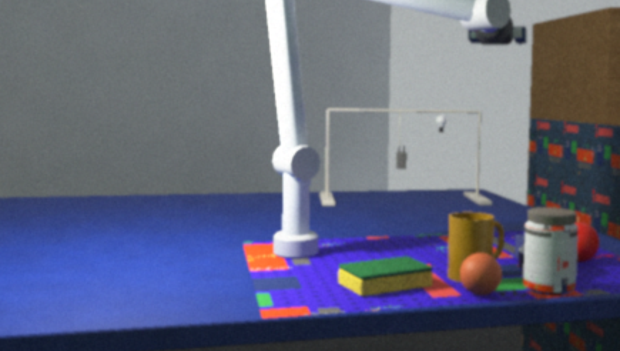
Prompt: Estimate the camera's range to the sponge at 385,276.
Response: 92.9 cm.

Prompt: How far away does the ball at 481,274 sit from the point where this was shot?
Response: 88.9 cm.

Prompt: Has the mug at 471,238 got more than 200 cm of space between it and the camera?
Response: No.

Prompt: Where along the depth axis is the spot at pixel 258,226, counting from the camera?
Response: 141.5 cm.

